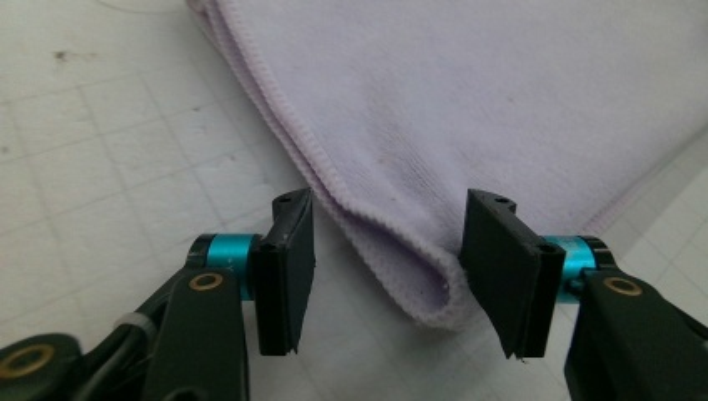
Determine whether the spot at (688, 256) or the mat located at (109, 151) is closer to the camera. the mat located at (109, 151)
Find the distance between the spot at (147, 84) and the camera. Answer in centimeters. about 13.3 centimeters
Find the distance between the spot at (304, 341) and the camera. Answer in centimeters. about 9.7 centimeters
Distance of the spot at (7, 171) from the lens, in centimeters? about 10.4 centimeters
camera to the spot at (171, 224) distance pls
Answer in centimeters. about 10.6 centimeters
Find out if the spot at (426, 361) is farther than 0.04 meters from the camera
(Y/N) Y
